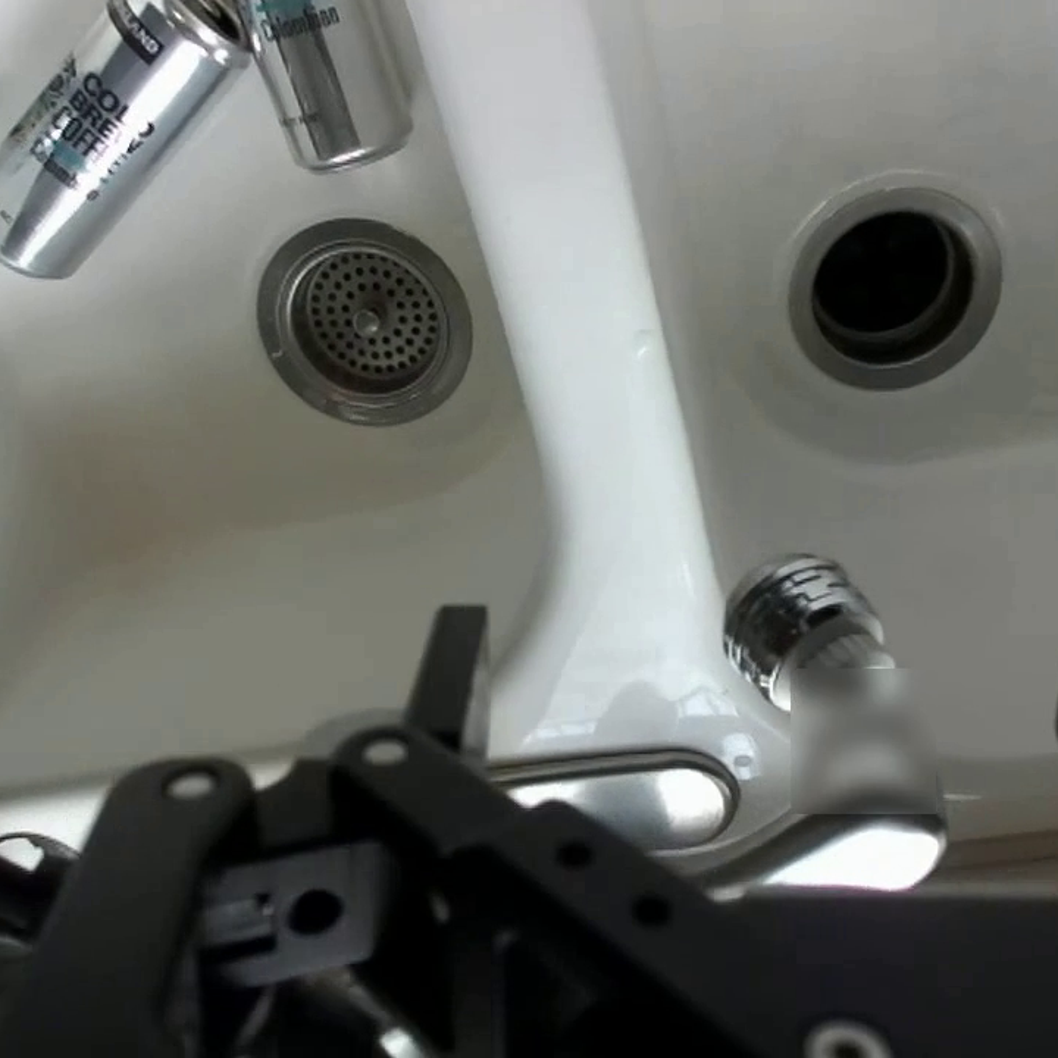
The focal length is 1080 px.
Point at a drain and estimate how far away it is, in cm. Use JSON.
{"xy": [362, 296], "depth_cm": 57.7}
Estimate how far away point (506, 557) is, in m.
0.574
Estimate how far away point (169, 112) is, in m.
0.479
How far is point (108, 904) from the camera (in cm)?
9.2
